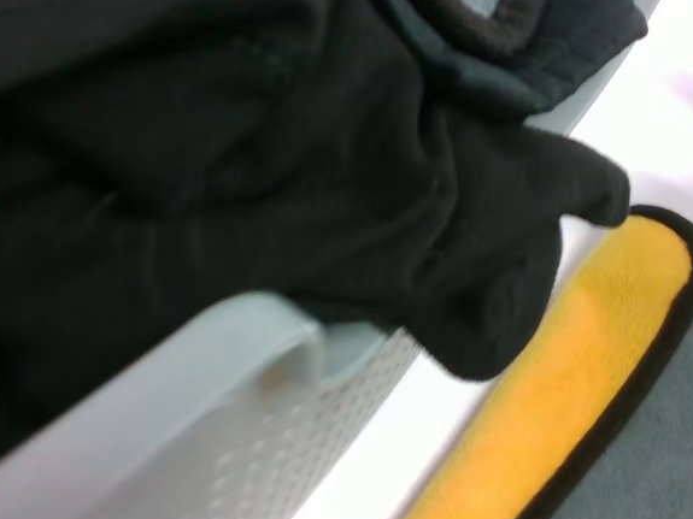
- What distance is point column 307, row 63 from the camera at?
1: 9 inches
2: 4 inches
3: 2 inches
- 2: 4 inches
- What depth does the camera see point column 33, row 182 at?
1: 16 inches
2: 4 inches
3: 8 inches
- 2: 4 inches
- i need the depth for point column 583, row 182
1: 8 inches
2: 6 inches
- 2: 6 inches
